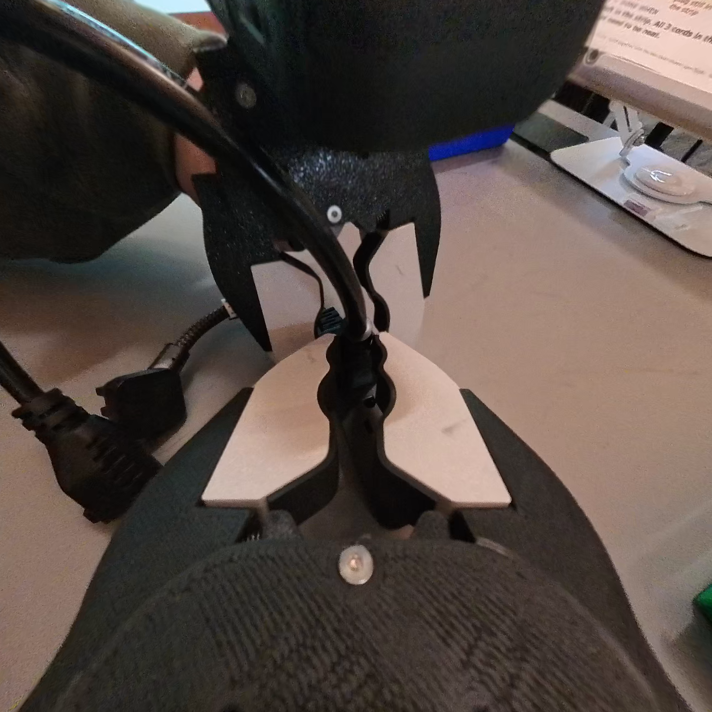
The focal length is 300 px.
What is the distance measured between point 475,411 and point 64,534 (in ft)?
0.668

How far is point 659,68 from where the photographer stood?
24.7cm

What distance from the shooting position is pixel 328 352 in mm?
113

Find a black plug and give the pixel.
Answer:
(358,381)

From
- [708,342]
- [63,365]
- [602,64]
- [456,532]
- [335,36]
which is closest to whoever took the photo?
[335,36]

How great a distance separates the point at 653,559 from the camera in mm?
157

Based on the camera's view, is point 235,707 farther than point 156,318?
No

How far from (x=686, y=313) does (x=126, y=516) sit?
388 mm

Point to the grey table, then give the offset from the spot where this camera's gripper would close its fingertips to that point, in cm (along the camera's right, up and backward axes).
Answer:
(539, 366), offset (13.4, -1.5, -7.3)

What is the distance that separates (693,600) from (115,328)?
37.5cm

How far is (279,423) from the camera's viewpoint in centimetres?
8.2

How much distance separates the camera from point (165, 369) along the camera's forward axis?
0.548 ft

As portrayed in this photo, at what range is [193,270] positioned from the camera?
0.250 meters

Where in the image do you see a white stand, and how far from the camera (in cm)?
(655, 193), 34.2 cm

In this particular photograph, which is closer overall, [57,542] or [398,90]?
[398,90]

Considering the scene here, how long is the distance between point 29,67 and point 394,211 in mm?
164

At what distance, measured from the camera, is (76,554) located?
145 millimetres

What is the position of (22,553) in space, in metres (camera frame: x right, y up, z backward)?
(-0.161, -0.095, -0.144)

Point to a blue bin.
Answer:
(470, 144)

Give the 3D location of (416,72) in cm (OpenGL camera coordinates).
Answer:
(0.7, 3.5, -3.7)

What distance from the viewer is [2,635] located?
0.422 feet
